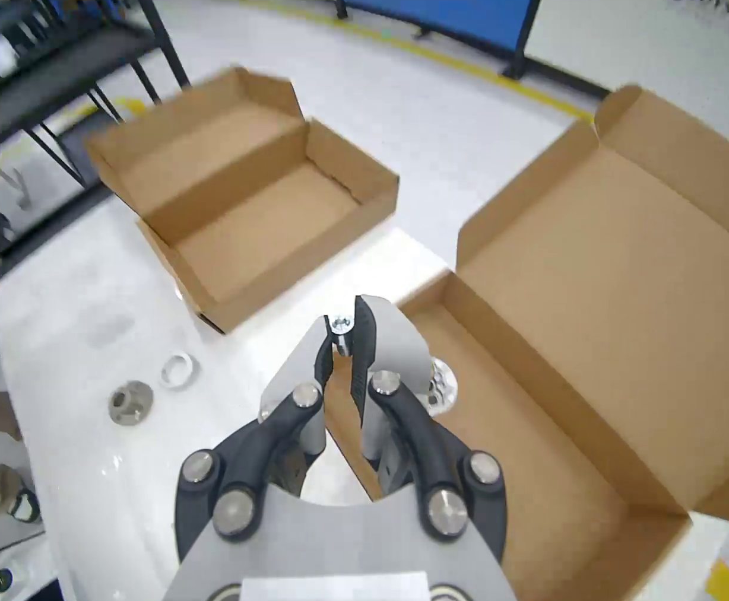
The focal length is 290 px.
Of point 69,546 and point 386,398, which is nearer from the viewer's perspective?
point 386,398

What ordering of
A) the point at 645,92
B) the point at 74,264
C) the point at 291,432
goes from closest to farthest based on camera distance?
the point at 291,432 < the point at 645,92 < the point at 74,264

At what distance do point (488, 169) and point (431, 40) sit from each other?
3.859 ft

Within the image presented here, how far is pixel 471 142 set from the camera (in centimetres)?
126.4

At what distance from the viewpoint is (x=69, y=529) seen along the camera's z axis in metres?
0.283

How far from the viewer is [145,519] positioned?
290 millimetres

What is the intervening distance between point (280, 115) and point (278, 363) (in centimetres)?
43.9

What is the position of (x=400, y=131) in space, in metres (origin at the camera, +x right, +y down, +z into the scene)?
(0.163, -0.781, 1.314)

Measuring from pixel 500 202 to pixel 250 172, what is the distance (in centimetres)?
38.8

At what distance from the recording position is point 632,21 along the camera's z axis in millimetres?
910

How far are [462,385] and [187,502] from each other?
318 millimetres

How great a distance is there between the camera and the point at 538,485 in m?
0.289

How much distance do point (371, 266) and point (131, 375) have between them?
35.4 cm

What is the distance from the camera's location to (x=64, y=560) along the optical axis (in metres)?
0.269

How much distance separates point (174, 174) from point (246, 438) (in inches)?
21.13

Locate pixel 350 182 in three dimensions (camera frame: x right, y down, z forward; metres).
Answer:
(-0.026, -0.192, 0.470)

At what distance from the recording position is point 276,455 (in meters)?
0.071

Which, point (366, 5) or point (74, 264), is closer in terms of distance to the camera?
point (74, 264)

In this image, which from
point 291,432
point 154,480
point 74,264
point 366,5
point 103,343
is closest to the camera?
point 291,432

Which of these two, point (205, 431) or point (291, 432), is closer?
point (291, 432)

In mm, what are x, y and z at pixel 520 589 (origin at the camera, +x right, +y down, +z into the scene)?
(146, 270, 249)

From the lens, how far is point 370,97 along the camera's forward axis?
4.729ft

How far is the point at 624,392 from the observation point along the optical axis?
0.259 m
